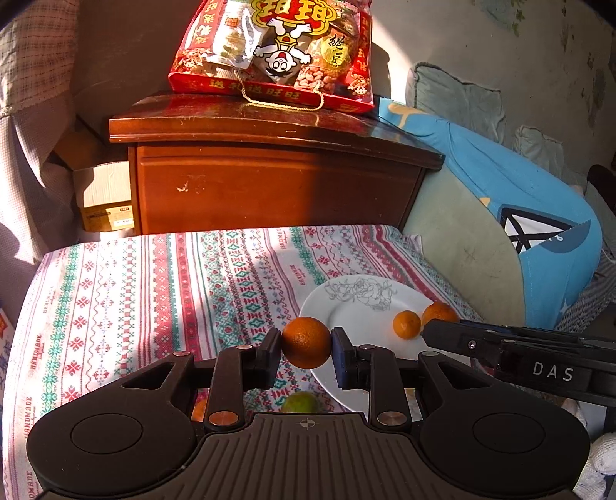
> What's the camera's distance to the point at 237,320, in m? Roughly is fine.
0.28 m.
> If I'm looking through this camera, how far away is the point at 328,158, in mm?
374 mm.
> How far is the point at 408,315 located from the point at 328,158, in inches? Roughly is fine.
9 in.
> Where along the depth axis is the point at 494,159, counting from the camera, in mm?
327 mm.
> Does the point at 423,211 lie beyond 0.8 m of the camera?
Nope.
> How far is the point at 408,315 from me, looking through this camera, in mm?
299 mm.
